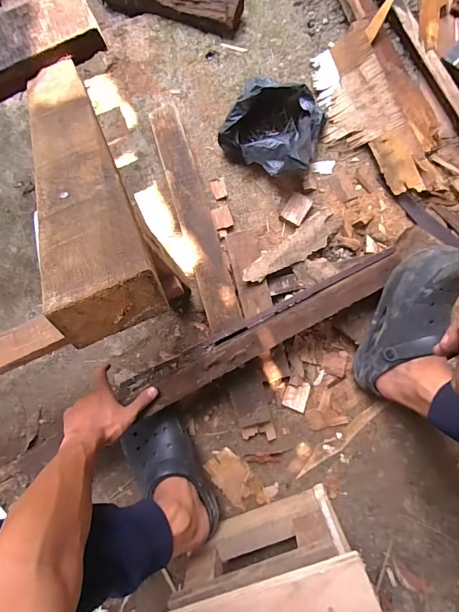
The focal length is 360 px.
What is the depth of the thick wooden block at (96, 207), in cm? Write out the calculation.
Edge pixels: (30, 81), (124, 330)
True span ~ 21.6 cm
Apparent span = sqrt((124 - 30)**2 + (330 - 81)**2) = 266 px
Distance from the camera = focal length * true span / apparent span = 360 * 21.6 / 266 = 29.2 cm
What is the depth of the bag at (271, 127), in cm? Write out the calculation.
Edge pixels: (219, 127), (323, 127)
True span ~ 19.1 cm
Apparent span = 323 - 219 = 104 px
Distance from the camera = focal length * true span / apparent span = 360 * 19.1 / 104 = 66.1 cm
